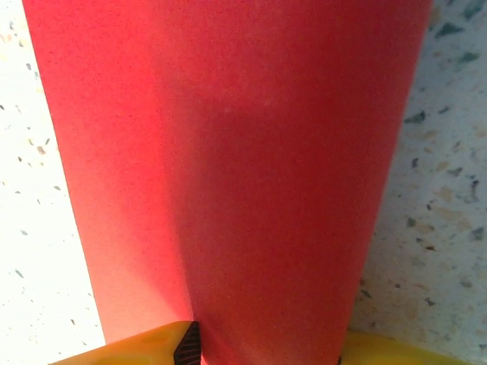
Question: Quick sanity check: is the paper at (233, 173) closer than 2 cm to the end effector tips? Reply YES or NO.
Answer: NO.

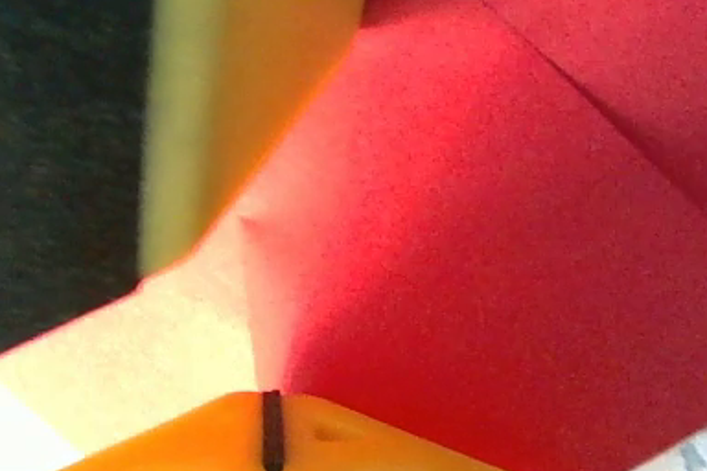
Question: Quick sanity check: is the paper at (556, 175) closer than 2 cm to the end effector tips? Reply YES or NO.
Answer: NO.

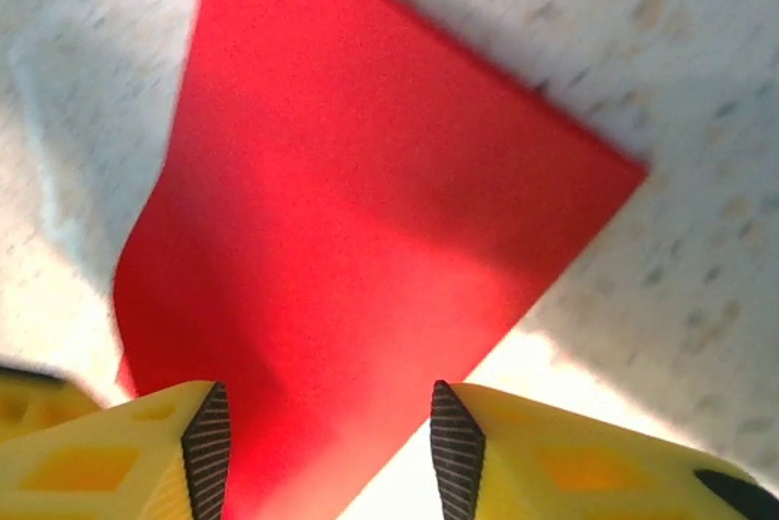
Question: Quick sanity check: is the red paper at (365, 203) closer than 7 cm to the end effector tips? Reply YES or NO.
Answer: YES.

